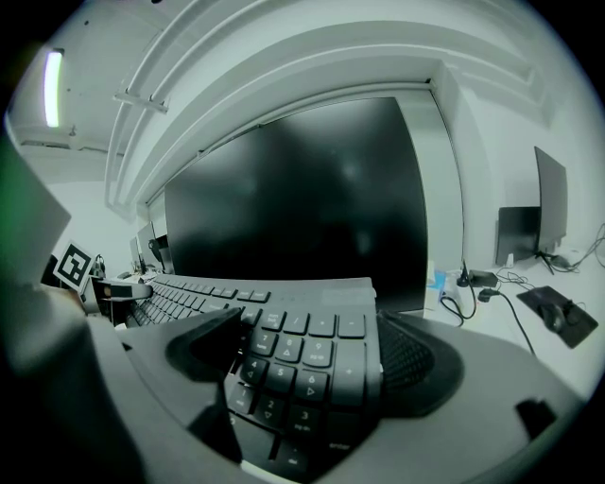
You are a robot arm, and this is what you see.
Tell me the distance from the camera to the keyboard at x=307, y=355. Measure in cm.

6.1cm

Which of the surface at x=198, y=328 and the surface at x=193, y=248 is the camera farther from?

The surface at x=193, y=248

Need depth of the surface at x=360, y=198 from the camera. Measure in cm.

16.7cm

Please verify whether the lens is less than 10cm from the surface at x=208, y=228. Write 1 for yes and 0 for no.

0

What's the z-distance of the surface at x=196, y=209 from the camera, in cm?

24.8cm

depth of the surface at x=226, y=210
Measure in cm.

22.5cm

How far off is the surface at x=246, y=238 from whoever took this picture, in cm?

21.9cm

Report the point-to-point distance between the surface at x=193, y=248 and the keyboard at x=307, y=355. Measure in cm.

32.0cm

